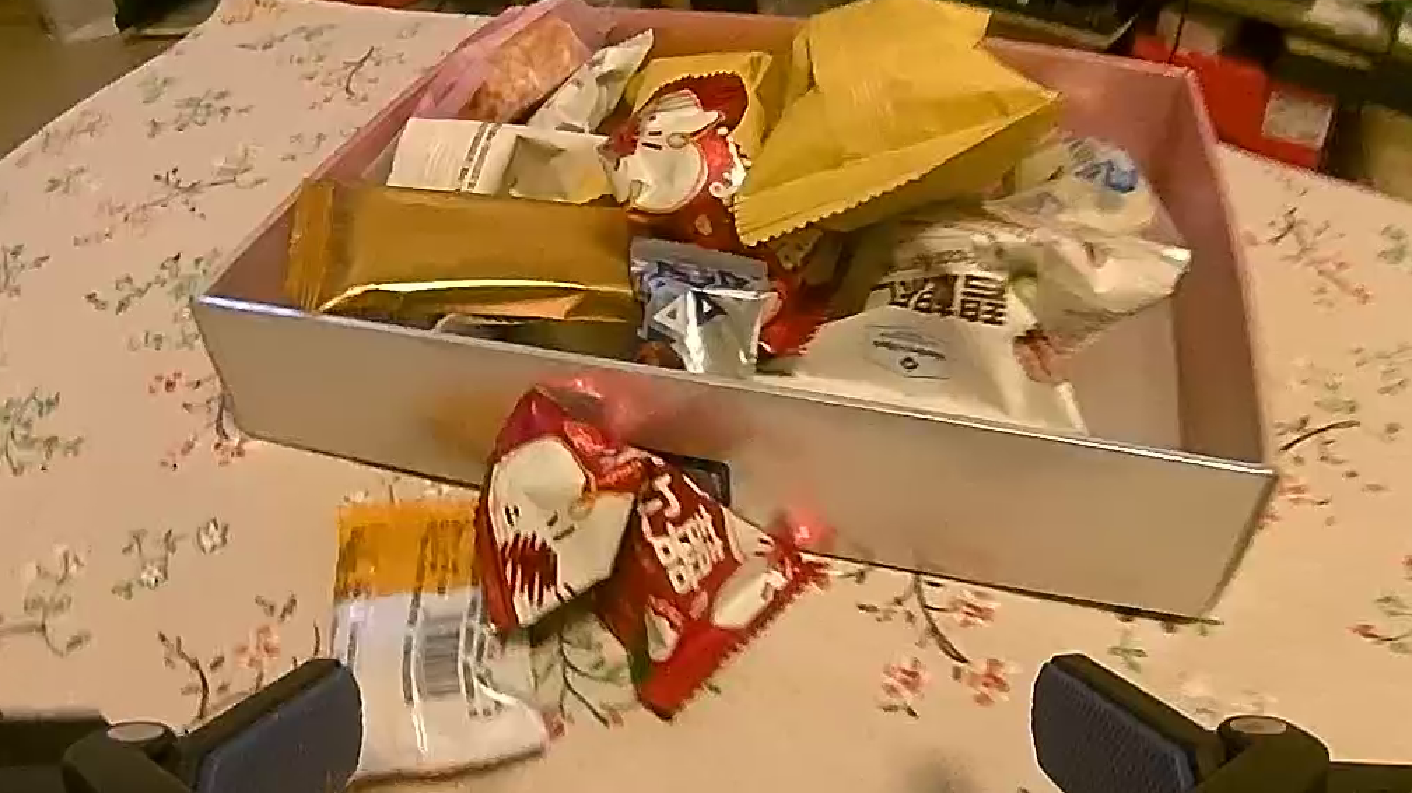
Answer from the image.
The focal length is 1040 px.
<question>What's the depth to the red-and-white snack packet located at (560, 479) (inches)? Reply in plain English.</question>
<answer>In this image, the depth of the red-and-white snack packet located at (560, 479) is roughly 7.8 inches.</answer>
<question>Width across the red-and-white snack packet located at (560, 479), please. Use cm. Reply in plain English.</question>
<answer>The width across the red-and-white snack packet located at (560, 479) works out to 2.9 centimeters.</answer>
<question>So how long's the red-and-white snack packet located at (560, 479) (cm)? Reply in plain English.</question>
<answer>The length of the red-and-white snack packet located at (560, 479) is about 4.5 centimeters.</answer>
